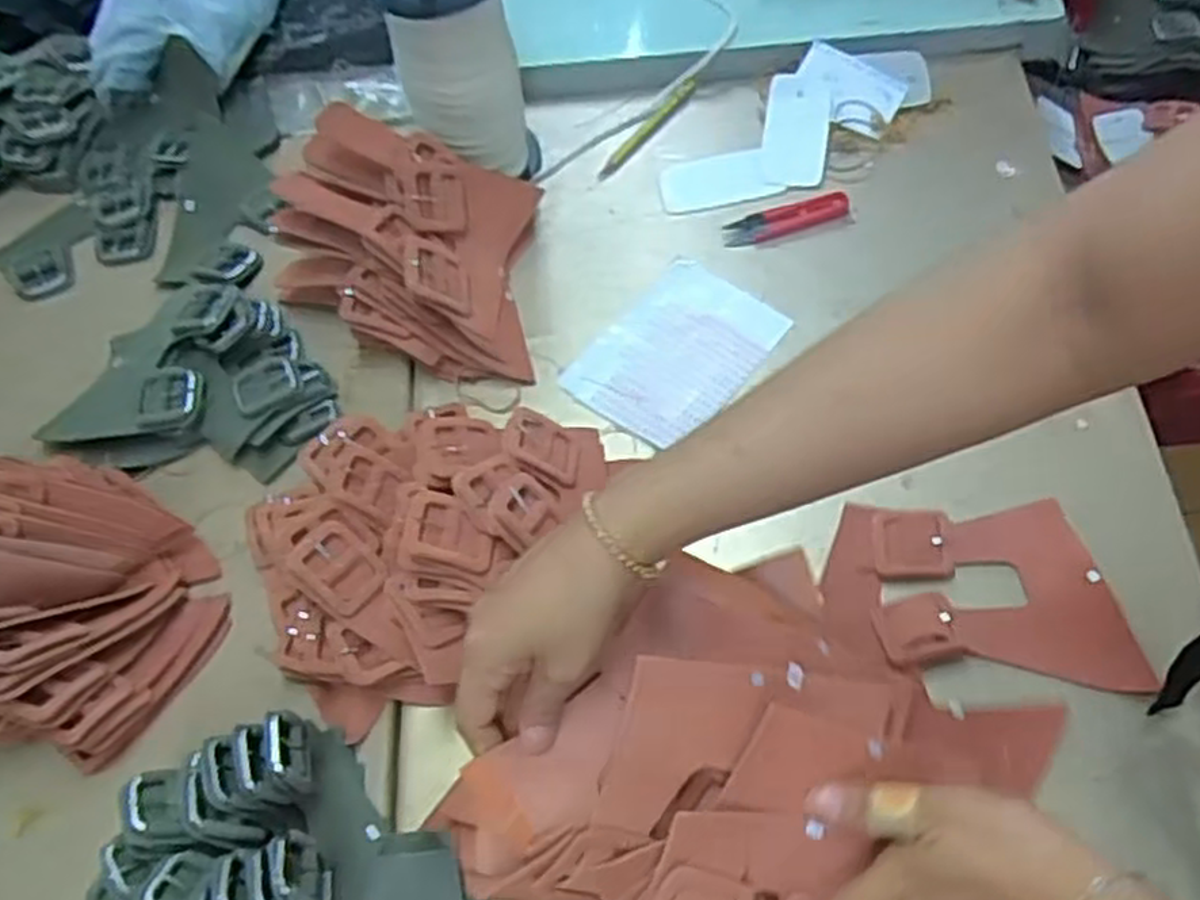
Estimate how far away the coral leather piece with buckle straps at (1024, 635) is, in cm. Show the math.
Edges: (819, 588), (1129, 624)
Physical size ≈ 20.0 cm
Size in the image = sqrt((1129 - 819)^2 + (624 - 588)^2) = 312 px
Focal length ≈ 950 px
Depth = focal length * physical size / size in the image = 950 * 20.0 / 312 = 60.9 cm
